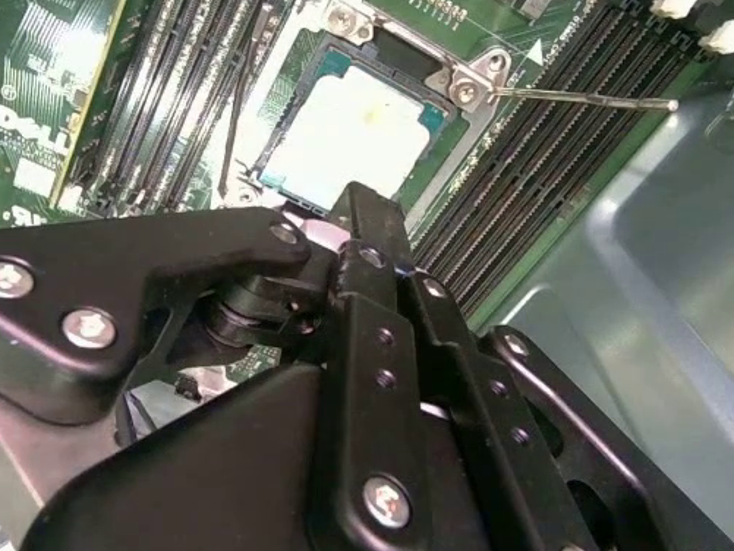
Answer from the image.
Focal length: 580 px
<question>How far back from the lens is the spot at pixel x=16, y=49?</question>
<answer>18 cm</answer>
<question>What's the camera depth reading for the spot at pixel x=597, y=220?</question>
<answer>22 cm</answer>
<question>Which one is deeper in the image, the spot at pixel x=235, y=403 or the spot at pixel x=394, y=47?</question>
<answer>The spot at pixel x=394, y=47</answer>
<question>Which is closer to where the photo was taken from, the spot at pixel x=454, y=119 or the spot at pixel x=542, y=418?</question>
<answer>The spot at pixel x=542, y=418</answer>
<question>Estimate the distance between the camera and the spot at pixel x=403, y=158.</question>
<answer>20 cm</answer>
